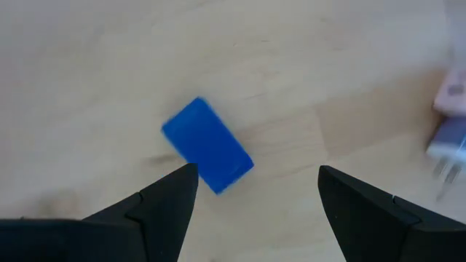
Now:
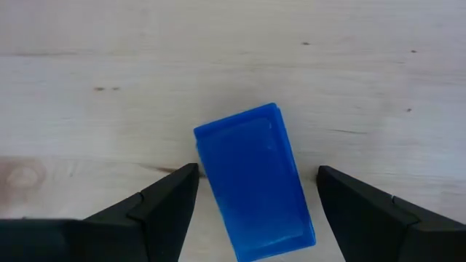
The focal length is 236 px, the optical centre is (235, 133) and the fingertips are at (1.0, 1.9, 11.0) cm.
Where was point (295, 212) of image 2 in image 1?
[238, 154]
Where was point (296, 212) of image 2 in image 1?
[238, 153]
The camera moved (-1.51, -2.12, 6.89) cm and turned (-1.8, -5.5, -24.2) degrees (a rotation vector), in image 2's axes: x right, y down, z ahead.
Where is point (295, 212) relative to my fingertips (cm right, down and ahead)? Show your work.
Match in image 1: (238, 154)
Lens distortion: small
With the camera's turn undone = (238, 154) rotated by (1.8, 5.5, 24.2) degrees = (253, 151)
Parallax in y = 151 - 212 = -61 px
Pixels from centre = 151 - 133 = 18 px
Depth = (focal length × move down - pixels from centre × move ahead) / parallax = (236 × (-2.12) - 18 × 6.89) / (-61) = (-500.32 - 124.02) / (-61) = -624.34 / (-61) = 10.2 cm
Right of the camera = (x - centre x) × depth / focal length = (295 - 235) × 10.2 / 236 = 2.6 cm
Down from the camera = (y - centre y) × depth / focal length = (212 - 133) × 10.2 / 236 = 3.4 cm
Offset = (right, down, depth) - fingertips = (2.6, 3.4, 10.2) - (1.0, 1.9, 11.0) = (1.6, 1.5, -0.8) cm
Between the fingers? maybe
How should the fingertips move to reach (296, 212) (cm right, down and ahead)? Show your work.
Match in image 1: (238, 153)
Lens distortion: small
With the camera's turn undone = (238, 153) rotated by (1.8, 5.5, 24.2) degrees = (253, 150)
Parallax in y = 150 - 212 = -62 px
Pixels from centre = 150 - 133 = 17 px
Depth = (focal length × move down - pixels from centre × move ahead) / parallax = (236 × (-2.12) - 17 × 6.89) / (-62) = (-500.32 - 117.13) / (-62) = -617.45 / (-62) = 10.0 cm
Right of the camera = (x - centre x) × depth / focal length = (296 - 235) × 10.0 / 236 = 2.6 cm
Down from the camera = (y - centre y) × depth / focal length = (212 - 133) × 10.0 / 236 = 3.3 cm
Offset = (right, down, depth) - fingertips = (2.6, 3.3, 10.0) - (1.0, 1.9, 11.0) = (1.6, 1.4, -1.0) cm
Between the fingers? maybe
